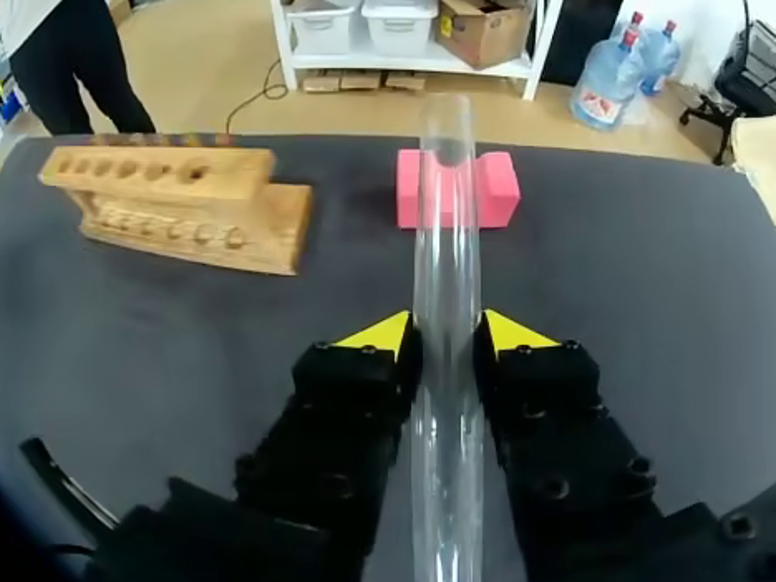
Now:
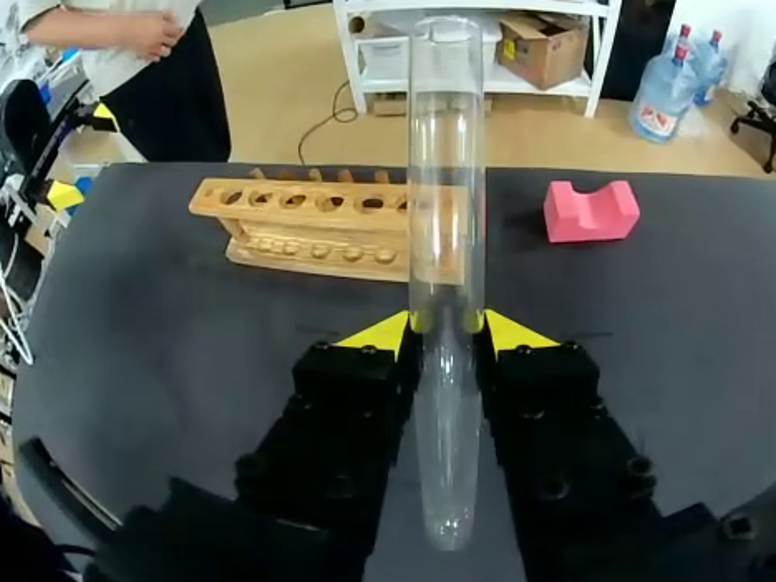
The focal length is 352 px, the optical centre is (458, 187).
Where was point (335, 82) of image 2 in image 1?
[271, 57]
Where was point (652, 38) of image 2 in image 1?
[600, 23]
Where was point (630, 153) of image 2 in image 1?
[572, 139]
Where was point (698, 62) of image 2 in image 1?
[649, 51]
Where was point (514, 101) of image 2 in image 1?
[448, 81]
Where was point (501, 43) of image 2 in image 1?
[437, 20]
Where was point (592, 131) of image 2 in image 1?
[531, 115]
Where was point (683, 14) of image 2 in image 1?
[636, 1]
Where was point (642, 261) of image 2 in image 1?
[527, 258]
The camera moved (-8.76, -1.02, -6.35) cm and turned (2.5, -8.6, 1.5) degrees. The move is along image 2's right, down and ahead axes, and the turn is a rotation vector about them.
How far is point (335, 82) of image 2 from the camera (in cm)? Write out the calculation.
Match in image 1: (271, 57)
Lens distortion: too large to triangulate
Estimated depth ≈ 188.9 cm
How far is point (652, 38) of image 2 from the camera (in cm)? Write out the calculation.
Match in image 1: (600, 23)
Lens distortion: too large to triangulate
Estimated depth ≈ 143.4 cm
